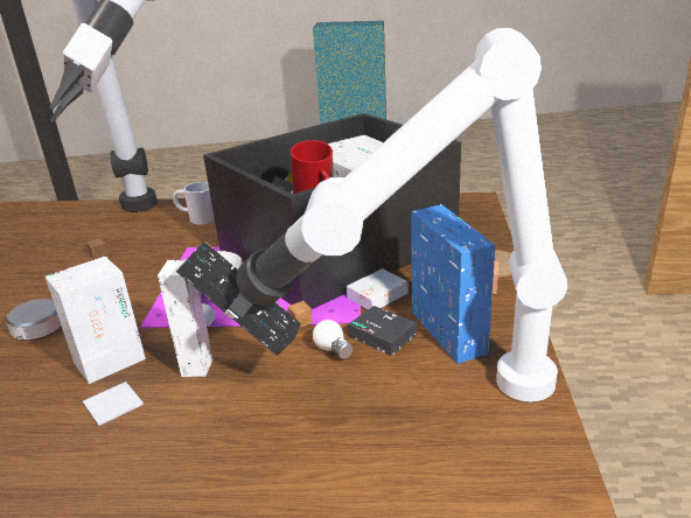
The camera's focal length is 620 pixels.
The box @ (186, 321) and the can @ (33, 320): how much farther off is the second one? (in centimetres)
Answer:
Approximately 15.7 cm.
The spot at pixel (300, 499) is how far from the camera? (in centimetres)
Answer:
Approximately 75.5 cm.
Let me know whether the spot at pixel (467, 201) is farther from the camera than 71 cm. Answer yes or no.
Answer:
Yes.
